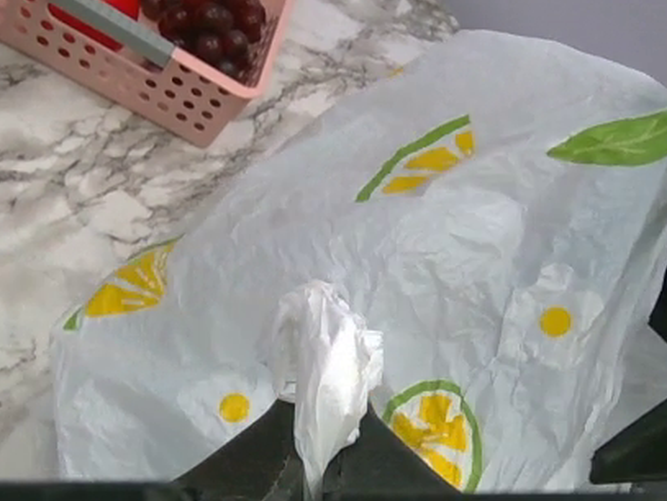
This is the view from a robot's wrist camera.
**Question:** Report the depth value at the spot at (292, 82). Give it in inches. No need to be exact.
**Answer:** The distance between the lens and the spot at (292, 82) is 24 in.

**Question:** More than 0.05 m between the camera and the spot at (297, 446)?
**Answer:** Yes

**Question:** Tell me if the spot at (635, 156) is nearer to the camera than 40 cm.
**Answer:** Yes

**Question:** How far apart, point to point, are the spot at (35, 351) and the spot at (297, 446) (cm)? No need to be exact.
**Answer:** The direct distance between the spot at (35, 351) and the spot at (297, 446) works out to 33 cm.

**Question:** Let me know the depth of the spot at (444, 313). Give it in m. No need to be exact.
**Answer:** The z-distance from the camera to the spot at (444, 313) is 0.24 m.

